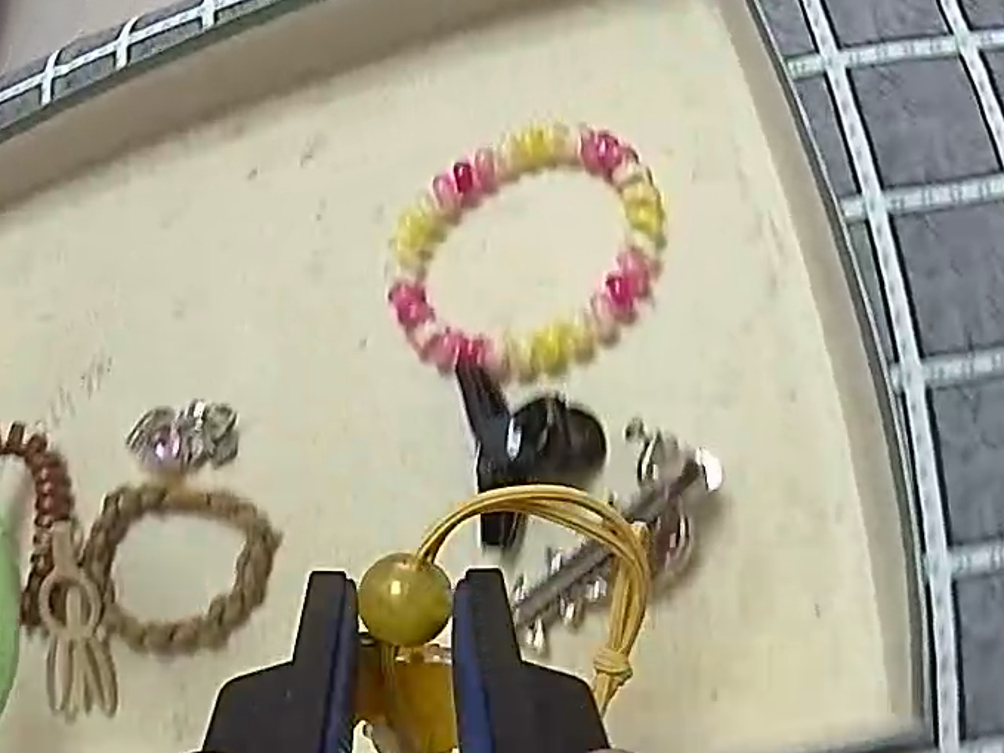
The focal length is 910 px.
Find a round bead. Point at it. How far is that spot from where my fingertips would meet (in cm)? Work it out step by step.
Where the fingertips would meet: at (404, 625), depth ~ 12.9 cm
Round bead: at (401, 595), depth ~ 12.1 cm
Forward = object depth - fingertip depth = 12.1 - 12.9 = -0.8 cm
Right of the fingertips ~ -0.1 cm
Down from the fingertips ~ -0.7 cm
Distance = sqrt(forward**2 + right**2 + down**2) = sqrt((-0.8)**2 + (-0.1)**2 + (-0.7)**2) = 1.1 cm
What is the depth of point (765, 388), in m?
0.19
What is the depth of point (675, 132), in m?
0.22
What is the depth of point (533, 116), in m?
0.24
